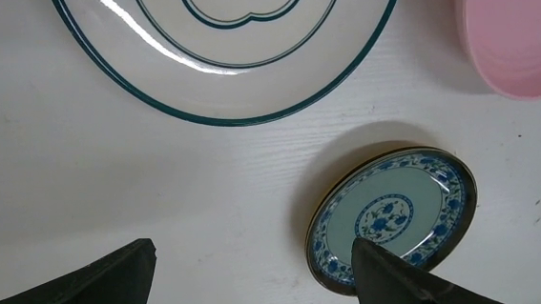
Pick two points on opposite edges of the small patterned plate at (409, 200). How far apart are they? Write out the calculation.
True span ~ 14.5 cm
Opposite edges: (306, 246), (475, 188)
Apparent span = sqrt((475 - 306)**2 + (246 - 188)**2) = 179 px
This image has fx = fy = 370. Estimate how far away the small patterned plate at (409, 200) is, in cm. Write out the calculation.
Depth = focal length * true span / apparent span = 370 * 14.5 / 179 = 30.0 cm
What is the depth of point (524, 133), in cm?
31.0
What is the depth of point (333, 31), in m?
0.217
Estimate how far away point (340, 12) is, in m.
0.213
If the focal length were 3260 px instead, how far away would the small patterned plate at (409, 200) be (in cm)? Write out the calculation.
Depth = focal length * true span / apparent span = 3260 * 14.5 / 179 = 264.1 cm
